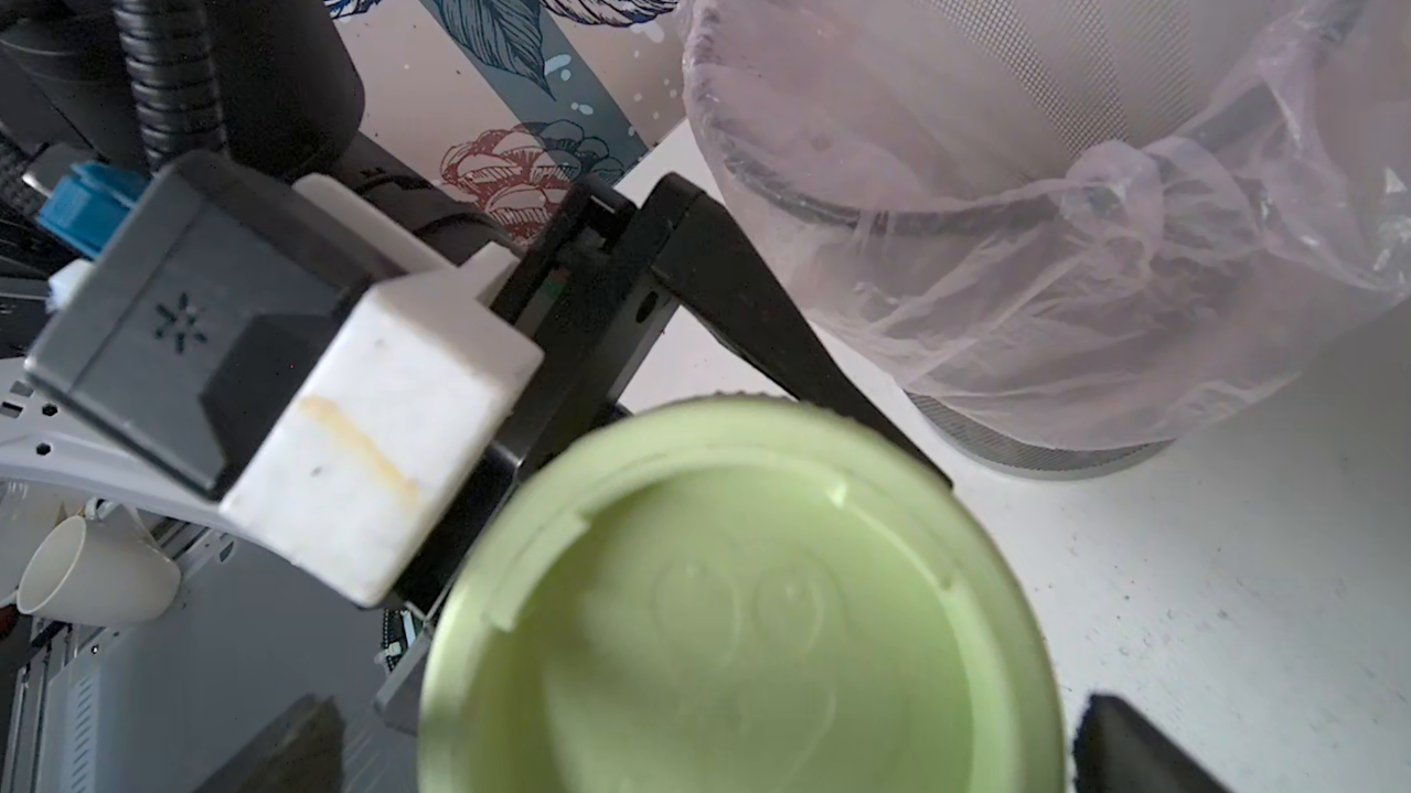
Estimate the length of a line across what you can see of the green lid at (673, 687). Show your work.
Actual size ≈ 7.6 cm
Edges: (424, 687), (1056, 687)
Size in pixels = 1056 − 424 = 632 px
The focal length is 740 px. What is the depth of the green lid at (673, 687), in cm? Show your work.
Depth = focal length × actual size ÷ size in pixels = 740 × 7.6 ÷ 632 = 8.9 cm
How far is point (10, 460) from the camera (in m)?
0.364
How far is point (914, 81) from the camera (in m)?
0.413
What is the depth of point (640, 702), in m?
0.099
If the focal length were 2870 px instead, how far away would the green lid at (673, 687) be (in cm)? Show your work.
Depth = focal length × actual size ÷ size in pixels = 2870 × 7.6 ÷ 632 = 34.5 cm
